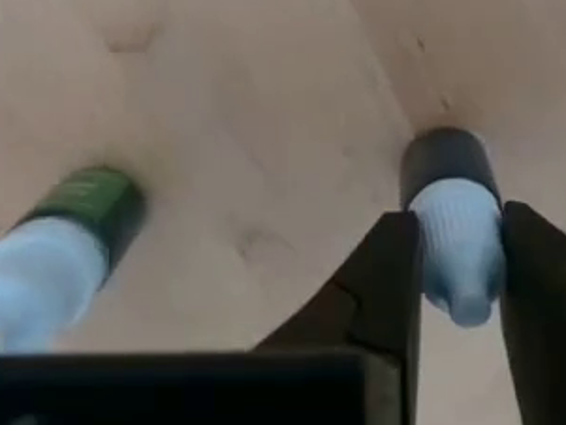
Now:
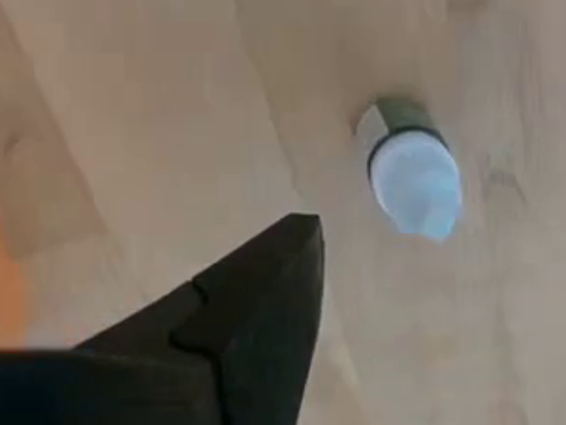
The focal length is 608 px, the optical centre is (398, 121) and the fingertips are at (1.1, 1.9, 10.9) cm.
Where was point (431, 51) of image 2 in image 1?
[112, 104]
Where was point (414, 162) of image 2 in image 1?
[28, 250]
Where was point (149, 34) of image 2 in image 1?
out of view
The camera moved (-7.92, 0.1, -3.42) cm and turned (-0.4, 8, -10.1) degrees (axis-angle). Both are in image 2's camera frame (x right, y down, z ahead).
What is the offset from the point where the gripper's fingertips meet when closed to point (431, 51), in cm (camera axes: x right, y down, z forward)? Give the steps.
Match in image 1: (112, 104)
Lens distortion: small
With the camera's turn undone = (112, 104) rotated by (0.4, -8, 10.1) degrees = (9, 36)
Shift in x = 9 - 431 = -422 px
Pixels from centre = 9 - 398 = -389 px
Depth = (focal length * move right - pixels from centre * move ahead) / shift = (608 * (-7.92) - (-389) * (-3.42)) / (-422) = (-4815.36 - 1330.38) / (-422) = -6145.74 / (-422) = 14.6 cm
Right of the camera = (x - centre x) * depth / focal length = (431 - 398) * 14.6 / 608 = 0.8 cm
Down from the camera = (y - centre y) * depth / focal length = (51 - 121) * 14.6 / 608 = -1.7 cm
Offset = (right, down, depth) - fingertips = (0.8, -1.7, 14.6) - (1.1, 1.9, 10.9) = (-0.3, -3.6, 3.7) cm
Between the fingers? no
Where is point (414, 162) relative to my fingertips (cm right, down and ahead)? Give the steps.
Match in image 1: (28, 250)
Lens distortion: small
With the camera's turn undone = (28, 250) rotated by (0.4, -8, 10.1) degrees = (-118, 177)
Shift in x = -118 - 414 = -532 px
Pixels from centre = -118 - 398 = -516 px
Depth = (focal length * move right - pixels from centre * move ahead) / shift = (608 * (-7.92) - (-516) * (-3.42)) / (-532) = (-4815.36 - 1764.72) / (-532) = -6580.08 / (-532) = 12.4 cm
Right of the camera = (x - centre x) * depth / focal length = (414 - 398) * 12.4 / 608 = 0.3 cm
Down from the camera = (y - centre y) * depth / focal length = (162 - 121) * 12.4 / 608 = 0.8 cm
Offset = (right, down, depth) - fingertips = (0.3, 0.8, 12.4) - (1.1, 1.9, 10.9) = (-0.8, -1.1, 1.5) cm
Between the fingers? no
